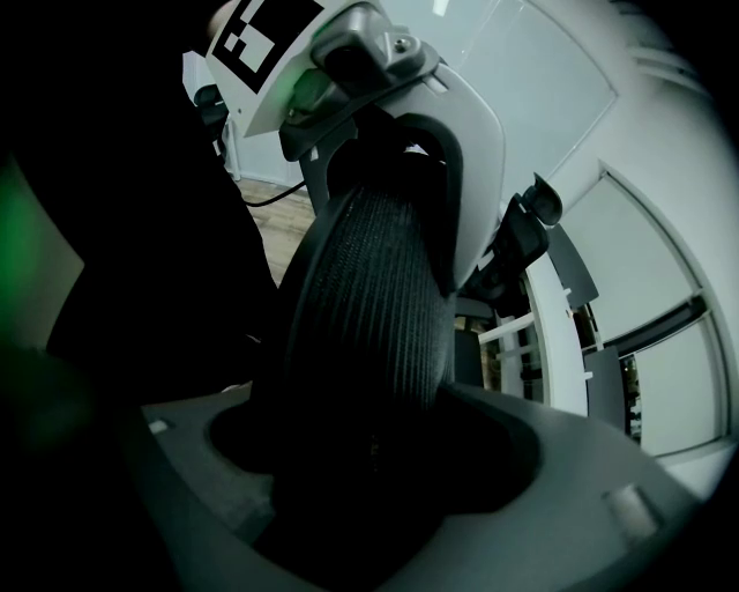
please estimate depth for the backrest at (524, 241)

76.0 centimetres

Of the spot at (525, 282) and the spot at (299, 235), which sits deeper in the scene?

the spot at (299, 235)

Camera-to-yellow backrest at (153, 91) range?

yellow backrest not found

